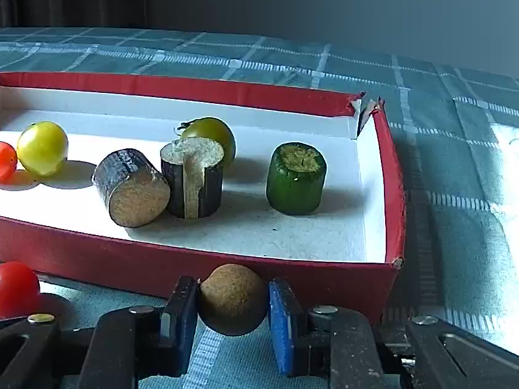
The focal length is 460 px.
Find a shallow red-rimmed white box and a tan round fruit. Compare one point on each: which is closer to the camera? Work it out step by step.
Shallow red-rimmed white box: pixel (258, 239), depth ≈ 23.6 cm
Tan round fruit: pixel (231, 305), depth ≈ 13.3 cm
Depths: 13.3 < 23.6
Closer to the camera: tan round fruit
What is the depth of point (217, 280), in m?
0.139
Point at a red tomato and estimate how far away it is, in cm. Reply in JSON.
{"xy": [10, 294], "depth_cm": 17.0}
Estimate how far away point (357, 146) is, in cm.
32.4
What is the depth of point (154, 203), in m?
0.236
